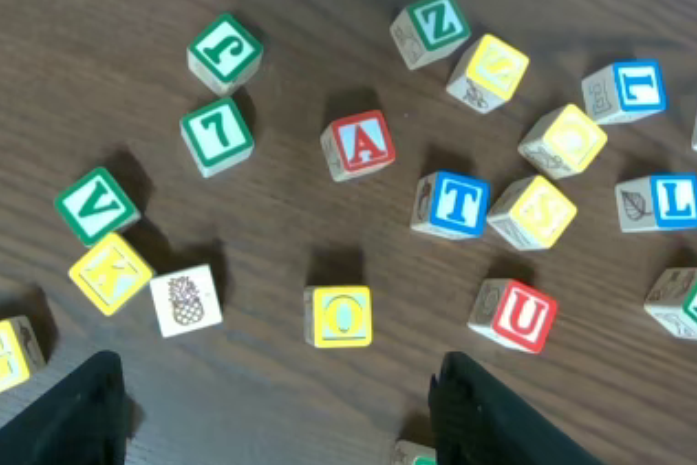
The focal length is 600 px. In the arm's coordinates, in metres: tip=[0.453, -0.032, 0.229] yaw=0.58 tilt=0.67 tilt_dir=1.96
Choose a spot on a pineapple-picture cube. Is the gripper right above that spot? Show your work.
Pineapple-picture cube: pixel (187, 304)
Spot straight below the gripper: (212, 324)
Offset right in the image ≈ -0.013 m
Offset up in the image ≈ 0.010 m
Image right, in the arm's axes = (cos(yaw), sin(yaw)) = (cos(0.58), sin(0.58)) = (0.836, 0.548)
Image up, in the arm's axes = (-sin(yaw), cos(yaw)) = (-0.548, 0.836)
Move = offset right · image right + offset up · image up = -0.013 · (0.836, 0.548) + 0.010 · (-0.548, 0.836) = (-0.016, 0.001) m
Target = tip + move = (0.453, -0.032) + (-0.016, 0.001) = (0.437, -0.031) m
Distance to move = √((-0.016)² + 0.001²) = 0.016 m
Lined up (within 0.02 m)? 0.016 < 0.02, so yes
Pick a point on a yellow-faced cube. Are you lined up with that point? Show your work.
Yellow-faced cube: pixel (110, 275)
Spot straight below the gripper: (212, 324)
Offset right in the image ≈ -0.050 m
Offset up in the image ≈ 0.023 m
Image right, in the arm's axes = (cos(yaw), sin(yaw)) = (cos(0.58), sin(0.58)) = (0.836, 0.548)
Image up, in the arm's axes = (-sin(yaw), cos(yaw)) = (-0.548, 0.836)
Move = offset right · image right + offset up · image up = -0.050 · (0.836, 0.548) + 0.023 · (-0.548, 0.836) = (-0.054, -0.008) m
Target = tip + move = (0.453, -0.032) + (-0.054, -0.008) = (0.399, -0.040) m
Distance to move = √((-0.054)² + (-0.008)²) = 0.055 m
Lined up (within 0.02 m)? 0.055 ≥ 0.02, so no
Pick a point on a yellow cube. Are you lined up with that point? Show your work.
Yellow cube: pixel (493, 64)
Spot straight below the gripper: (212, 324)
Offset right in the image ≈ 0.154 m
Offset up in the image ≈ 0.143 m
Image right, in the arm's axes = (cos(yaw), sin(yaw)) = (cos(0.58), sin(0.58)) = (0.836, 0.548)
Image up, in the arm's axes = (-sin(yaw), cos(yaw)) = (-0.548, 0.836)
Move = offset right · image right + offset up · image up = 0.154 · (0.836, 0.548) + 0.143 · (-0.548, 0.836) = (0.050, 0.204) m
Target = tip + move = (0.453, -0.032) + (0.050, 0.204) = (0.503, 0.172) m
Distance to move = √(0.050² + 0.204²) = 0.210 m
Lined up (within 0.02 m)? 0.210 ≥ 0.02, so no
